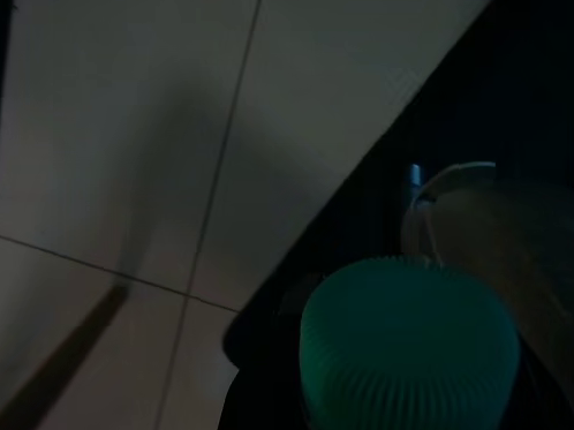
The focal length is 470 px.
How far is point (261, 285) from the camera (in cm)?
68.1
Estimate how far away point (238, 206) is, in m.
0.654
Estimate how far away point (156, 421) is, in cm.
75.9
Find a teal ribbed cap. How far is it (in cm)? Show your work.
Position in the image: (410, 346)
Edge pixels: (299, 349), (510, 391)
Size in the image = √((510 − 299)² + (391 − 349)²) = 215 px
Physical size ≈ 3.0 cm
Distance from the camera = focal length × physical size ÷ size in the image = 470 × 3.0 ÷ 215 = 6.6 cm
